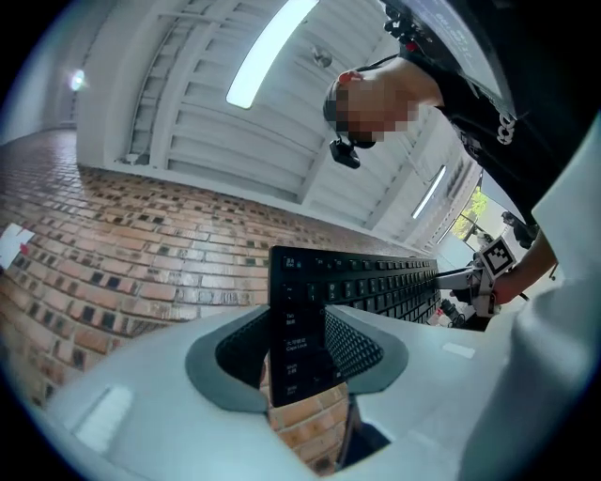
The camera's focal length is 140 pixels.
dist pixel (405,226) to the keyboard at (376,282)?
Roughly 3.98 m
